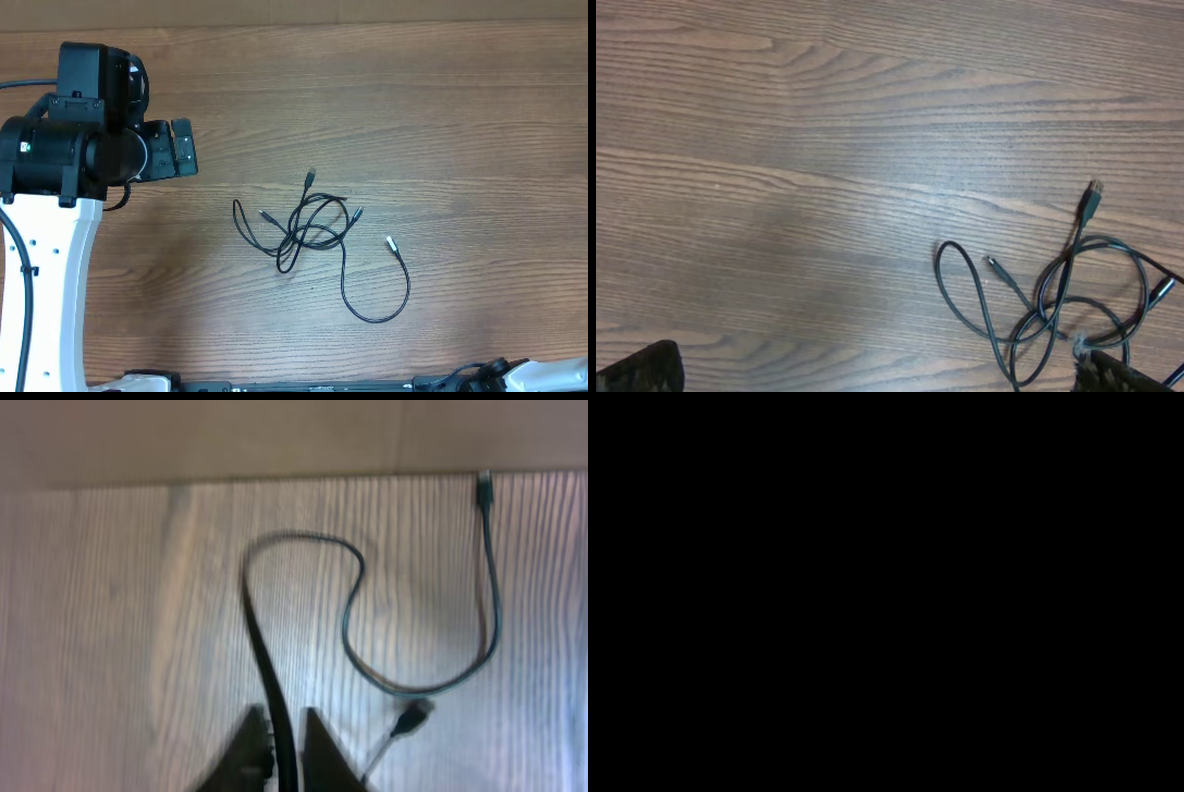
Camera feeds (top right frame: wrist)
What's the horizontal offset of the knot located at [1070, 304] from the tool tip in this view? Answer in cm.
18.6 centimetres right.

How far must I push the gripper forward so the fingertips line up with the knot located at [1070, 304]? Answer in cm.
25.6 centimetres.

